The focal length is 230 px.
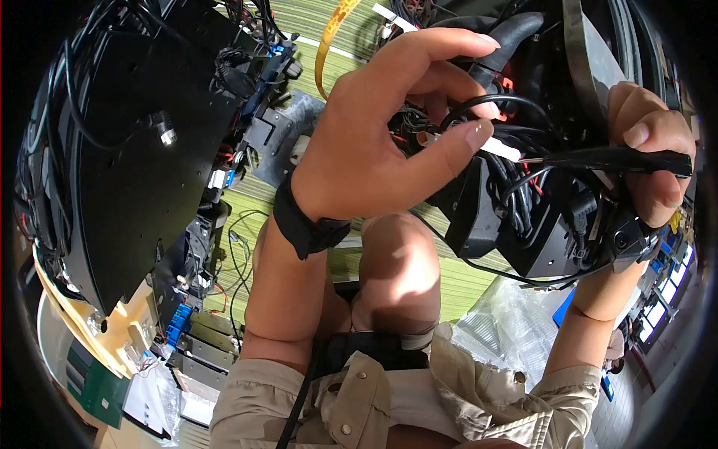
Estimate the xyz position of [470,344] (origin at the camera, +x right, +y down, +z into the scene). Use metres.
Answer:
(0.525, 0.602, 0.936)

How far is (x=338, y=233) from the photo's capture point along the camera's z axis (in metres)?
0.144

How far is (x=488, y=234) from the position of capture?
161 mm

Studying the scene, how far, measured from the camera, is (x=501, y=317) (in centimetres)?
88.3

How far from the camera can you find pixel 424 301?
0.294 meters

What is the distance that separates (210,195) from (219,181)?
0.149m

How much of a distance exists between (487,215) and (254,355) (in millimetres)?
246

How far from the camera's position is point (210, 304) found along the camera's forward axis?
0.835m

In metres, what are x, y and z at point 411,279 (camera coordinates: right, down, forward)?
(0.059, 0.071, 0.278)

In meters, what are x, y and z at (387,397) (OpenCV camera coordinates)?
(0.021, 0.161, 0.167)

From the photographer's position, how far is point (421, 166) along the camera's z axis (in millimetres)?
94

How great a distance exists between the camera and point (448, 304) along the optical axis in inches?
41.12

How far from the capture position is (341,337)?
346mm

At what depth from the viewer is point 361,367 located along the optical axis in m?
0.197
